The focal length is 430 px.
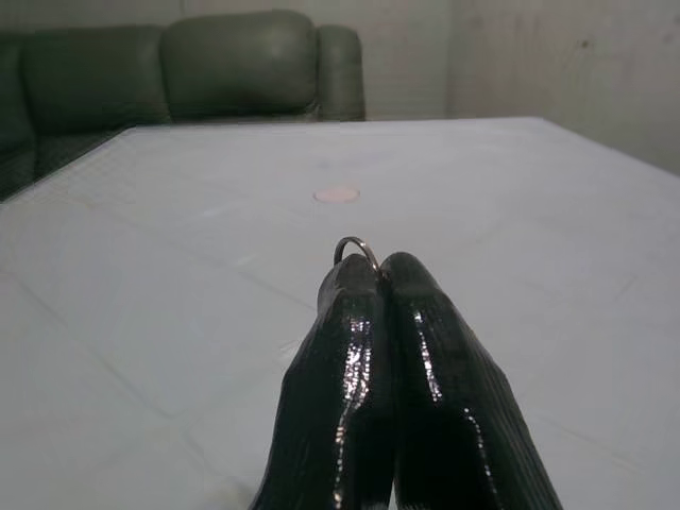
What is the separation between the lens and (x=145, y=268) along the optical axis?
0.334 m

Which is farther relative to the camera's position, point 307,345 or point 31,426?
point 31,426

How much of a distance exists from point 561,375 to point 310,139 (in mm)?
694

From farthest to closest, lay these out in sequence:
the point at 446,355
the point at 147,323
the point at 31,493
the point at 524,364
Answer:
the point at 147,323, the point at 524,364, the point at 31,493, the point at 446,355

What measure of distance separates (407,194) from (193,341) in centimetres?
27.4

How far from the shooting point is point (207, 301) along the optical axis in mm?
290

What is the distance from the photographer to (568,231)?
14.33 inches

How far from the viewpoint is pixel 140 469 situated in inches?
7.13

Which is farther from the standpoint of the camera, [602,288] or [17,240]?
[17,240]

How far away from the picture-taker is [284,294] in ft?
0.959

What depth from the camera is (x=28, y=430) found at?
7.91 inches

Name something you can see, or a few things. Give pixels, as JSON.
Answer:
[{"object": "key ring", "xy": [356, 250]}]

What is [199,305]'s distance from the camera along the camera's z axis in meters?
0.286

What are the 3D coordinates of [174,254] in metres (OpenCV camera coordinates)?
(-0.136, 0.001, 0.352)

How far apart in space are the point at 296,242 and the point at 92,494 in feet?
0.739

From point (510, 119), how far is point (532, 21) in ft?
1.193

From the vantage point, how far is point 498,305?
0.272 m

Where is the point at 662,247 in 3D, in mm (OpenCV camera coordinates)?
(247, -5, 333)
